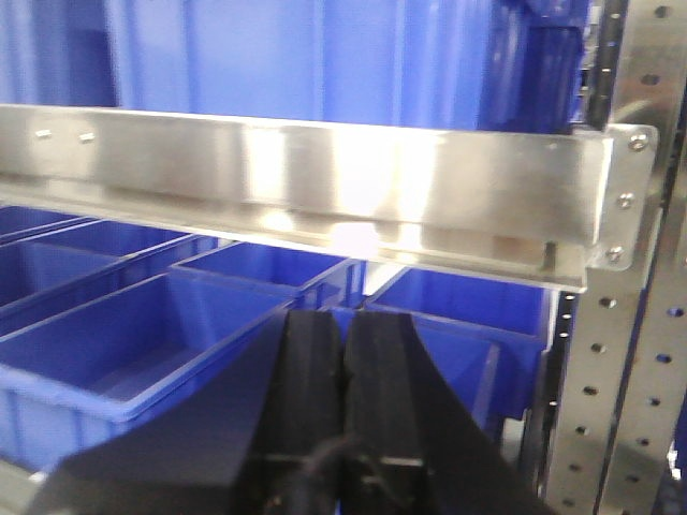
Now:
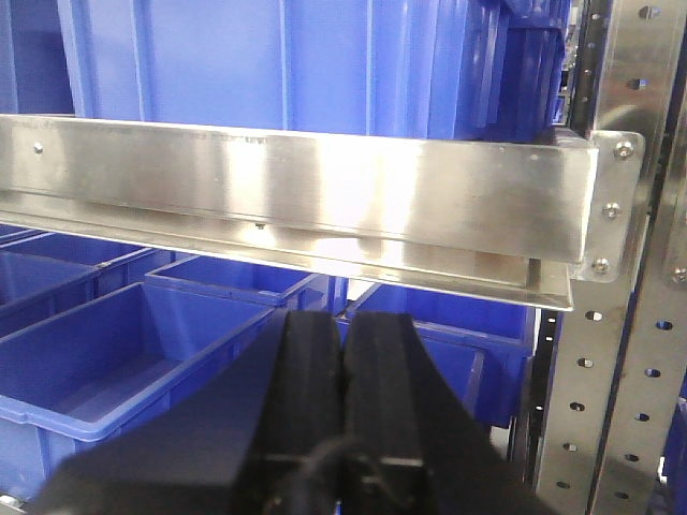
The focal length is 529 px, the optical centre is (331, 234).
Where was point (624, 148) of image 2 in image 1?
[638, 141]
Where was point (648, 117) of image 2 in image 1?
[662, 112]
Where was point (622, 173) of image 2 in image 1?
[636, 164]
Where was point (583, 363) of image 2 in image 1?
[597, 348]
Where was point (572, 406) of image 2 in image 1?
[585, 390]
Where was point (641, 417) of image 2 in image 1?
[652, 402]
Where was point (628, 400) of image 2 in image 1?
[640, 386]
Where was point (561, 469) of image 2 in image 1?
[574, 452]
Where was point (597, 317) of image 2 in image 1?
[611, 304]
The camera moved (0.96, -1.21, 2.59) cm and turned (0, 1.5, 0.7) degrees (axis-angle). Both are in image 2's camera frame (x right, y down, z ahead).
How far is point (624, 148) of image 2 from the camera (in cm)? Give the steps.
In image 1: (638, 141)
Lens distortion: small
Corrected for the turn = (638, 141) rotated by (0, -1.5, -0.7) degrees = (619, 139)
Disparity in y = 139 - 148 = -9 px, too small to triangulate
Estimated depth ≈ 41.3 cm
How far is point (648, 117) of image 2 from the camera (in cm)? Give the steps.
In image 1: (662, 112)
Lens distortion: small
Corrected for the turn = (662, 112) rotated by (0, -1.5, -0.7) degrees = (642, 110)
Disparity in y = 110 - 117 = -7 px, too small to triangulate
Estimated depth ≈ 40.1 cm
